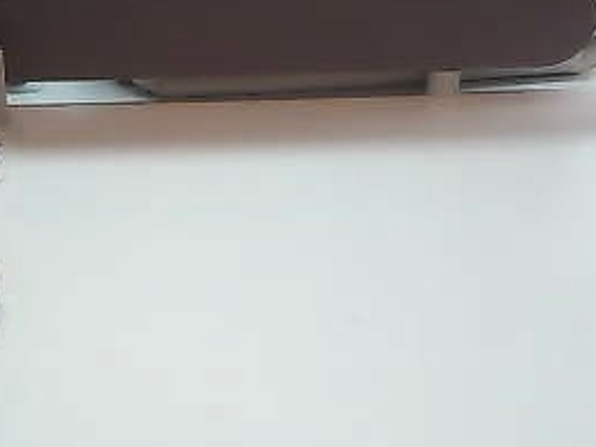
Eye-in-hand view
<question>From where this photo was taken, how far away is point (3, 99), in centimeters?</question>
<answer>Point (3, 99) sits about 72.7 centimeters away.</answer>
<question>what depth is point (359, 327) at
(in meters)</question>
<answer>It's roughly 0.482 meters from the lens.</answer>
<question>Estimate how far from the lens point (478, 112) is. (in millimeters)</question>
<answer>Somewhere near 773 millimeters.</answer>
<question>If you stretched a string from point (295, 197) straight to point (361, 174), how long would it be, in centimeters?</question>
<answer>Around 5.7 centimeters, point to point.</answer>
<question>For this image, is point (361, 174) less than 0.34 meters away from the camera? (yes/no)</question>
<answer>no</answer>
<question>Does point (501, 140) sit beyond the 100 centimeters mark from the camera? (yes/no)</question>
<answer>no</answer>
